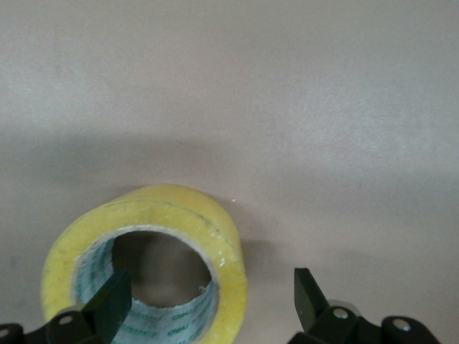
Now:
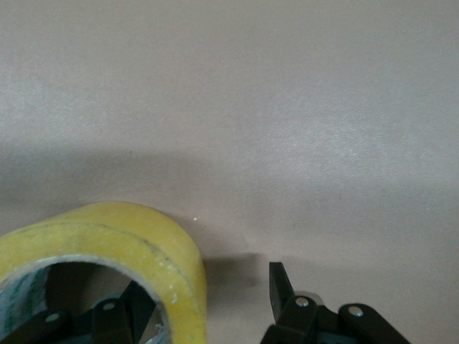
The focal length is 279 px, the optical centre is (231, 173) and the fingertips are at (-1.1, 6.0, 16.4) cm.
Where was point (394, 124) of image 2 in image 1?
[413, 119]
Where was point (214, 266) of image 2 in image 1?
[248, 241]
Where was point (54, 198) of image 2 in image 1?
[117, 180]
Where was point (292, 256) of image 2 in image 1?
[317, 234]
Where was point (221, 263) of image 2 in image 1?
[254, 238]
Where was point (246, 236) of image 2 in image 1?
[276, 216]
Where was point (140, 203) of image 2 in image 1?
[187, 186]
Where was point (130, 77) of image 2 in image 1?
[180, 78]
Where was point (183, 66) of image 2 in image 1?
[226, 68]
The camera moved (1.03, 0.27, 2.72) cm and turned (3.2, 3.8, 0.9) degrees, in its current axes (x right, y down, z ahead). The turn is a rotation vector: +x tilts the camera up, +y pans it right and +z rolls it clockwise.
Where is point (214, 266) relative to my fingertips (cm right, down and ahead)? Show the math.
Match in image 1: (248, 241)
Lens distortion: small
Corrected for the turn = (248, 241) rotated by (-3.2, -3.8, -0.9) degrees = (231, 257)
Parallax in x = 231 - 214 = 17 px
Pixels from centre = 231 - 231 = 0 px
Depth = (focal length * move right - pixels from centre * move ahead) / parallax = (279 * 1.03 - 0 * 2.72) / 17 = (287.37 - 0) / 17 = 287.37 / 17 = 16.9 cm
Right of the camera = (x - centre x) * depth / focal length = (214 - 231) * 16.9 / 279 = -1.0 cm
Down from the camera = (y - centre y) * depth / focal length = (266 - 173) * 16.9 / 279 = 5.6 cm
Offset = (right, down, depth) - fingertips = (-1.0, 5.6, 16.9) - (-1.1, 6.0, 16.4) = (0.1, -0.4, 0.5) cm
Between the fingers? maybe
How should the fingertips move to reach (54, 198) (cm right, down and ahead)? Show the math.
Match in image 1: (117, 180)
Lens distortion: small
Corrected for the turn = (117, 180) rotated by (-3.2, -3.8, -0.9) degrees = (95, 198)
Parallax in x = 95 - 54 = 41 px
Pixels from centre = 95 - 231 = -136 px
Depth = (focal length * move right - pixels from centre * move ahead) / parallax = (279 * 1.03 - (-136) * 2.72) / 41 = (287.37 - (-369.92)) / 41 = 657.29 / 41 = 16.0 cm
Right of the camera: about -10.3 cm
Down from the camera: about 1.5 cm
Offset = (right, down, depth) - fingertips = (-10.3, 1.5, 16.0) - (-1.1, 6.0, 16.4) = (-9.2, -4.5, -0.4) cm
Between the fingers? no
